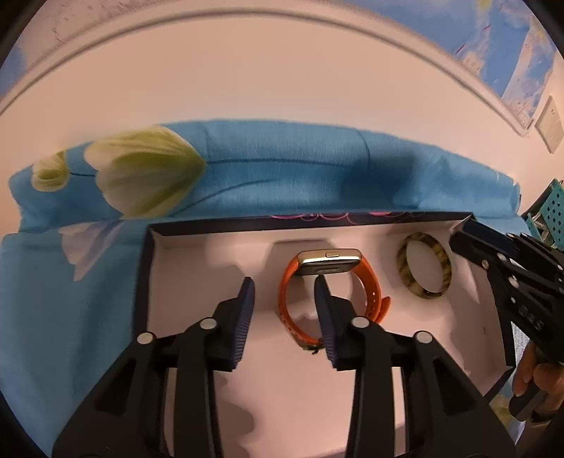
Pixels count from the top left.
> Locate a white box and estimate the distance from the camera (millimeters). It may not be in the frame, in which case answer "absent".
(146, 282), 105 mm
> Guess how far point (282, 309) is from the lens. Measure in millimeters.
118 mm
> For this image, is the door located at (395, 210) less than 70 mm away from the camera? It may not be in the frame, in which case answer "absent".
absent
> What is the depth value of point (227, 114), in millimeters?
157 mm
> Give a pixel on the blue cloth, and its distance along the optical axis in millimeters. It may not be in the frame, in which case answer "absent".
(282, 176), 187 mm
